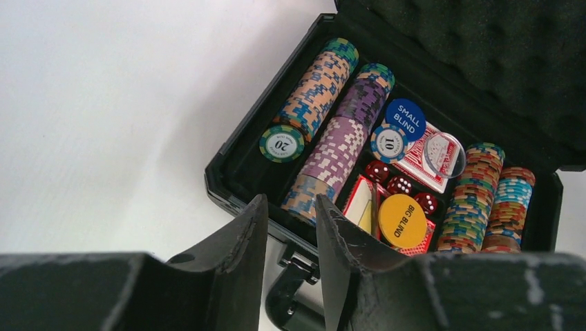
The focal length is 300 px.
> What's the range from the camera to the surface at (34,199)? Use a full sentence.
The camera sees the surface at (34,199) at a depth of 22.3 centimeters.
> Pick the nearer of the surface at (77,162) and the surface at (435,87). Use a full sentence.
For the surface at (77,162) versus the surface at (435,87), closer to the camera is the surface at (77,162).
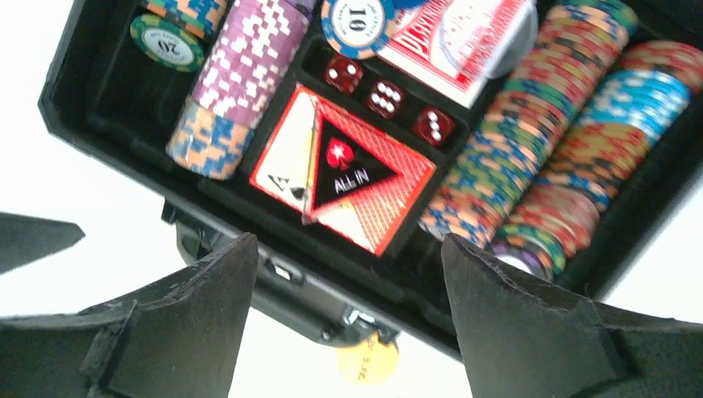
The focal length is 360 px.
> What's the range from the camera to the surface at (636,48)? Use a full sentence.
The camera sees the surface at (636,48) at a depth of 18.1 centimeters.
